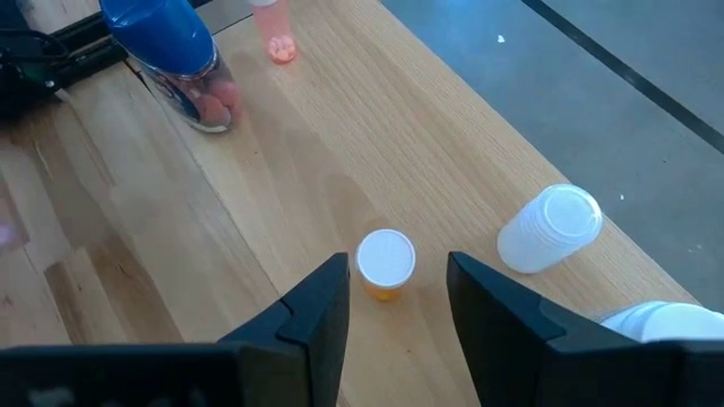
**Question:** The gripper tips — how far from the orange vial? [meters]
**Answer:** about 0.055 metres

